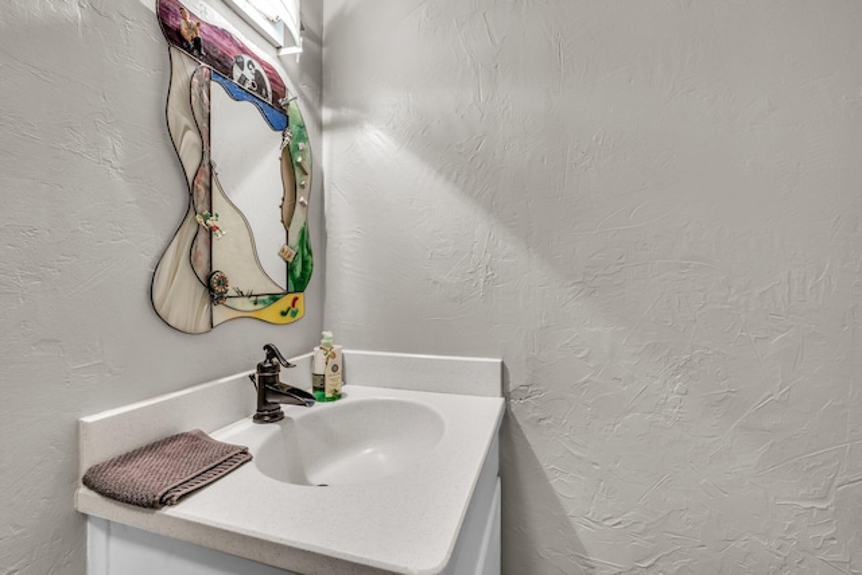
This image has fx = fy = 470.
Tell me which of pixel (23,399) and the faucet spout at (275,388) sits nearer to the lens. Pixel (23,399)
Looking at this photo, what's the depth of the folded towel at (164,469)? 74.8 cm
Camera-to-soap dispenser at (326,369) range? 118.1 cm
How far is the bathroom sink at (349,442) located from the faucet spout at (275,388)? 24.7 cm
